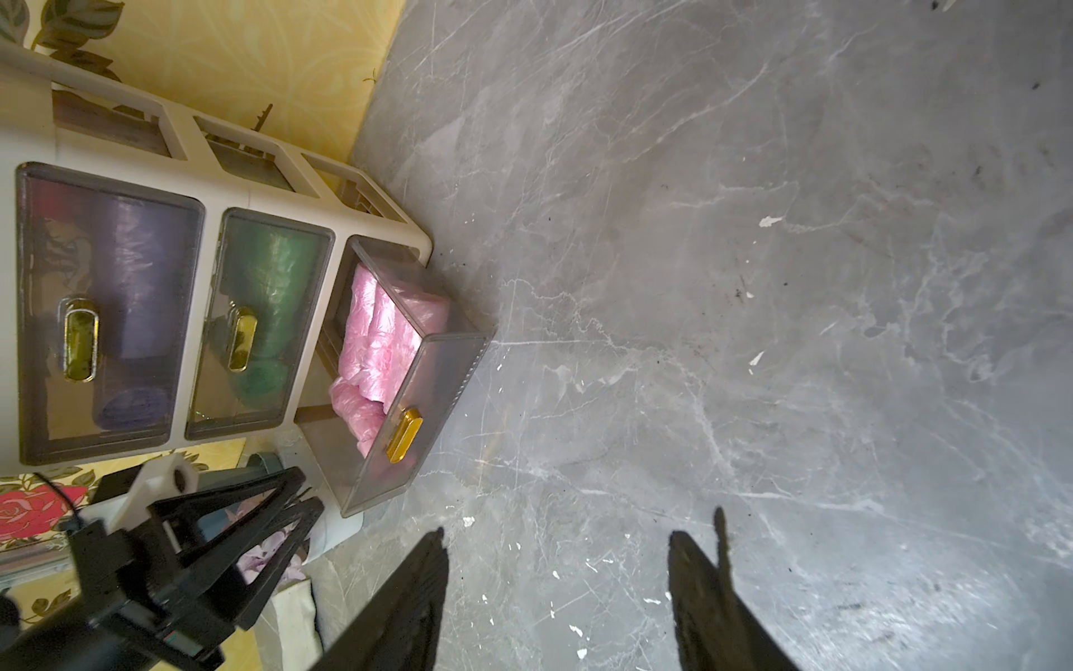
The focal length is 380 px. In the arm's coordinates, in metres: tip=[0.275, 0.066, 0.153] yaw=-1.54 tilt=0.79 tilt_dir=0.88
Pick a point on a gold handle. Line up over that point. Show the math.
Gold handle: at (411, 420)
Going straight down, the gripper lands at: (709, 439)
Offset right in the picture ≈ -0.198 m
Offset up in the picture ≈ -0.005 m (measured in the arm's xy plane; from this camera angle, the point appears above the landing spot)
Picture right, in the arm's axes = (cos(yaw), sin(yaw)) = (cos(-1.54), sin(-1.54)) = (0.031, -1.000)
Picture up, in the arm's axes = (-sin(yaw), cos(yaw)) = (1.000, 0.031)
Move = offset right × picture right + offset up × picture up = -0.198 × (0.031, -1.000) + (-0.005) × (1.000, 0.031) = (-0.011, 0.198) m
Target = tip + move = (0.275, 0.066) + (-0.011, 0.198) = (0.264, 0.264) m
Length of the move = √((-0.011)² + 0.198²) = 0.198 m
Lined up to begin with (within 0.02 m)? 0.198 ≥ 0.02, so no
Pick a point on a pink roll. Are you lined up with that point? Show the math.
Pink roll: at (359, 411)
Going straight down, the gripper lands at: (709, 439)
Offset right in the picture ≈ -0.278 m
Offset up in the picture ≈ -0.006 m (measured in the arm's xy plane; from this camera angle, the point appears above the landing spot)
Picture right, in the arm's axes = (cos(yaw), sin(yaw)) = (cos(-1.54), sin(-1.54)) = (0.031, -1.000)
Picture up, in the arm's axes = (-sin(yaw), cos(yaw)) = (1.000, 0.031)
Move = offset right × picture right + offset up × picture up = -0.278 × (0.031, -1.000) + (-0.006) × (1.000, 0.031) = (-0.015, 0.278) m
Target = tip + move = (0.275, 0.066) + (-0.015, 0.278) = (0.260, 0.344) m
Length of the move = √((-0.015)² + 0.278²) = 0.278 m
Lined up (within 0.02 m)? 0.278 ≥ 0.02, so no
